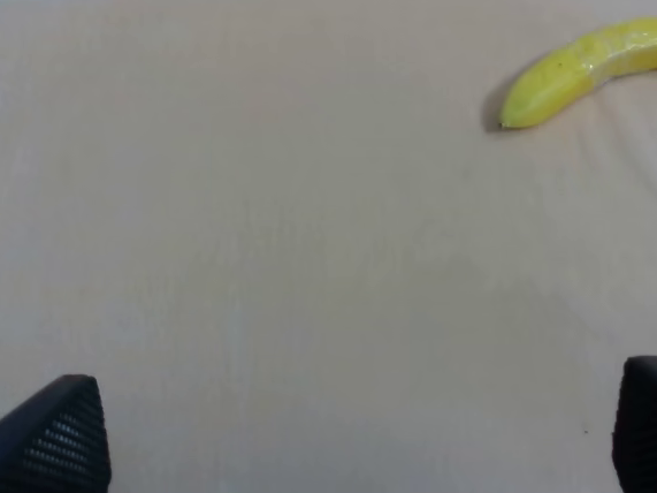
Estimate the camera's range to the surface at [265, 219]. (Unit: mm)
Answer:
440 millimeters
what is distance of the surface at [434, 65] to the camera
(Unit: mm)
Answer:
517 millimeters
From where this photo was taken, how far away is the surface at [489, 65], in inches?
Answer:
20.3 inches
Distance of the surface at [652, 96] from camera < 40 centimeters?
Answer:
nope
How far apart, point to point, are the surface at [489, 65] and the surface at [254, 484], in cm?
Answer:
33.8 centimeters
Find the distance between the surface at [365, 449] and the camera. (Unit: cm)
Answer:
35.9 centimeters
